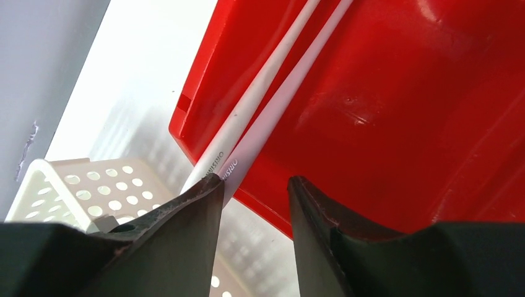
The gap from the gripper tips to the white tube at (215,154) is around twenty-seven millimetres.
